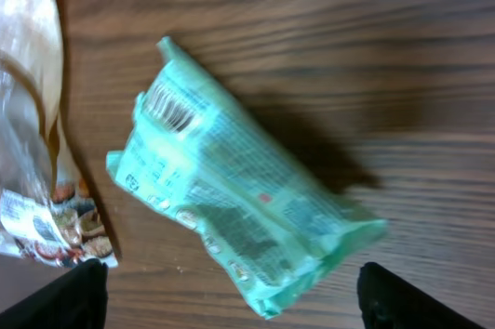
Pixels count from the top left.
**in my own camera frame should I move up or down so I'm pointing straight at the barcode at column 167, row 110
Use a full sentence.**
Seen from the hand camera, aiming at the barcode at column 167, row 110 calls for a shift up.

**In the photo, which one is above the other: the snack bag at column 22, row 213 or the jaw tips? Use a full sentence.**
In the photo, the snack bag at column 22, row 213 is above the jaw tips.

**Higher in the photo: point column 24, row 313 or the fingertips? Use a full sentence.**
In the photo, the fingertips appear higher than point column 24, row 313.

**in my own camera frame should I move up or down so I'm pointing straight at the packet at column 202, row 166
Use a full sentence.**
Seen from the hand camera, aiming at the packet at column 202, row 166 calls for a shift up.

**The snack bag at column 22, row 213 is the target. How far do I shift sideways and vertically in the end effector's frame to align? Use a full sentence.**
To center the snack bag at column 22, row 213 on the tool axis, the gripper moves 14.4 cm to the left and 3.9 cm down.

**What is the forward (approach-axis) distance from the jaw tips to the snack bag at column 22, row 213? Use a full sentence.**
The gripper's remaining advance to be level with the snack bag at column 22, row 213 is 9.3 cm.

